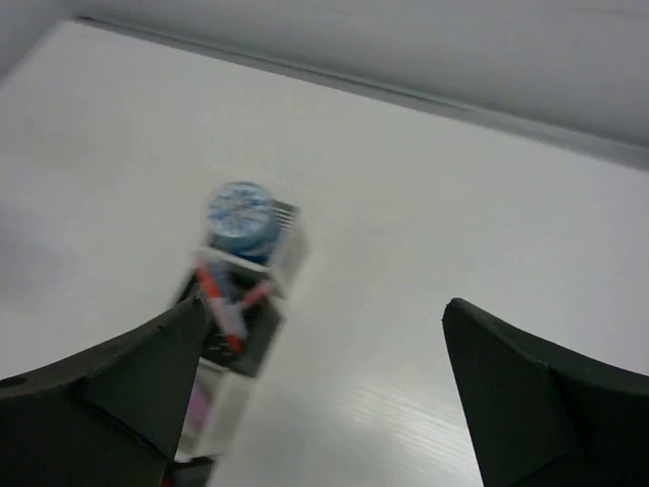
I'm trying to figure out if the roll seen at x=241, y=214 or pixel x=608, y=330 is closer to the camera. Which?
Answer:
The roll seen at x=241, y=214.
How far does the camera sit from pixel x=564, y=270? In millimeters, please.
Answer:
479 mm.
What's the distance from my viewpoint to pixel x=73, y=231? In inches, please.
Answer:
21.4 in.
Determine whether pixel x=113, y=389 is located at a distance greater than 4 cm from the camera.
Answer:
Yes.
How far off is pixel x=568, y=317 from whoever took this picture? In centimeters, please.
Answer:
45.6 cm.
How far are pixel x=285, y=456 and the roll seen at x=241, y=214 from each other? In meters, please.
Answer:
0.255 m.
